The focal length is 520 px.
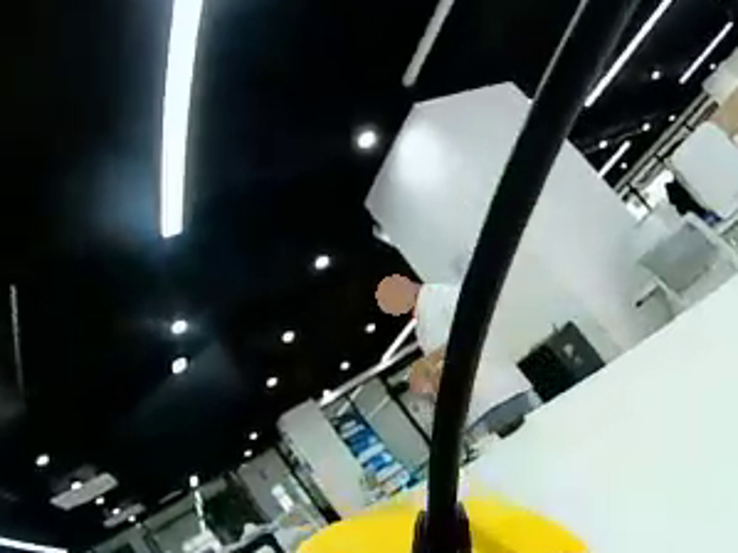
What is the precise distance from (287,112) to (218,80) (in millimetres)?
600

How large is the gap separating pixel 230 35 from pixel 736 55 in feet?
15.17

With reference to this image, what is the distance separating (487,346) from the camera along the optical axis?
3360 mm

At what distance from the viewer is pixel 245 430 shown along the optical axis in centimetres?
530.2

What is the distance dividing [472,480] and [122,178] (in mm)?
2627

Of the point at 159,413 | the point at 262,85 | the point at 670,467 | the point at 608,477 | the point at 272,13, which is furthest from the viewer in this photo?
the point at 159,413

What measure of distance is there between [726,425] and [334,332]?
5.09 m

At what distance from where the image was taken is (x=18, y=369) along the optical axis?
3426mm

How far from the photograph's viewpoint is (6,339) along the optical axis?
3138 millimetres

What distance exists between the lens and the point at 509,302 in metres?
3.09

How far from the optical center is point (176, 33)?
5.523ft

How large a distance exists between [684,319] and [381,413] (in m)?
4.80

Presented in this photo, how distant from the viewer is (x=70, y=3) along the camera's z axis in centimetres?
176.0

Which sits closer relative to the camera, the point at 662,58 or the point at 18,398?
the point at 18,398

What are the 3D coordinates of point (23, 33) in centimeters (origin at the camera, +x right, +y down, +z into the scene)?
(-154.7, -100.7, 172.3)

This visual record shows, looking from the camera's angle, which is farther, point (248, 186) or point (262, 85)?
point (248, 186)

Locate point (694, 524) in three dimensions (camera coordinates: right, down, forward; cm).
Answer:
(20.1, 16.4, 25.8)

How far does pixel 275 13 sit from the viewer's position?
8.166ft

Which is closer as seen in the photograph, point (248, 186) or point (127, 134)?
point (127, 134)

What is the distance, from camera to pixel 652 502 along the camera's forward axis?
0.34 meters

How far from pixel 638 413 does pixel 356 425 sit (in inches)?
197.45

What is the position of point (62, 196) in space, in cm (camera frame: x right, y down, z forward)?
(-178.3, -43.0, 262.1)

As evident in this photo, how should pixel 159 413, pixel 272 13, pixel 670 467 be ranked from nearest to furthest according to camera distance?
pixel 670 467 < pixel 272 13 < pixel 159 413
